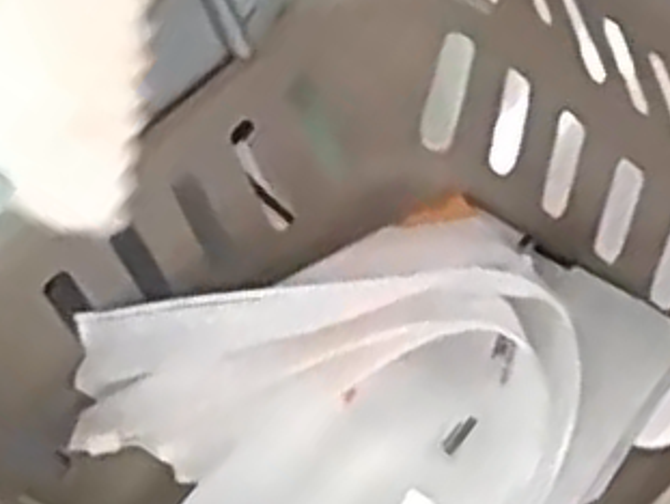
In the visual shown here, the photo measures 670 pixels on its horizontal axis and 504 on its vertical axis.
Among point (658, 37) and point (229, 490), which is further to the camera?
point (229, 490)

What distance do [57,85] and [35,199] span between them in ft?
0.109

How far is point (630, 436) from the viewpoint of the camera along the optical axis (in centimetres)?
56.0

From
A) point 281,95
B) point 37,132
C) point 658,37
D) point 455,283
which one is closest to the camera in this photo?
point 37,132

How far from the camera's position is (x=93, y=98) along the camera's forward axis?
15.02 inches

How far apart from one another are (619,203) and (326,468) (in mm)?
160

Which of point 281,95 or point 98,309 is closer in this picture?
point 98,309

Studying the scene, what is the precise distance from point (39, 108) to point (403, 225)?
0.882ft

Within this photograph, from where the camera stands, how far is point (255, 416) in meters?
0.572

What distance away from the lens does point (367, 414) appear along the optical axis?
0.580 m

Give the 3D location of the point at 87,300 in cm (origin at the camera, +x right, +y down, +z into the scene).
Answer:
(-10.0, 2.0, 57.7)

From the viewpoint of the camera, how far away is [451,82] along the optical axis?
618 mm

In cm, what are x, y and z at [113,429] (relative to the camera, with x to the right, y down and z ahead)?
(-8.6, 6.9, 55.4)

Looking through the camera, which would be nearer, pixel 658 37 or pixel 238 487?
pixel 658 37

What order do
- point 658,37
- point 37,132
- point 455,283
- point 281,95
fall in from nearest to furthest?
point 37,132 → point 658,37 → point 455,283 → point 281,95

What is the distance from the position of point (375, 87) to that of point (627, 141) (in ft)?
0.435

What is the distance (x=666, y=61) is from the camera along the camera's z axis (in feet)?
1.687

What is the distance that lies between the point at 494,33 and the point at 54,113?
0.815 ft

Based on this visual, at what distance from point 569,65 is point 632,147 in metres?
0.041

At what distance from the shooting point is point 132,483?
578mm

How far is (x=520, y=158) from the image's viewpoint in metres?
0.612

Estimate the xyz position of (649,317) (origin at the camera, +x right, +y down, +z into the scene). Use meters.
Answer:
(0.128, 0.027, 0.576)

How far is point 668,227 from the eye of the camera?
0.560 meters
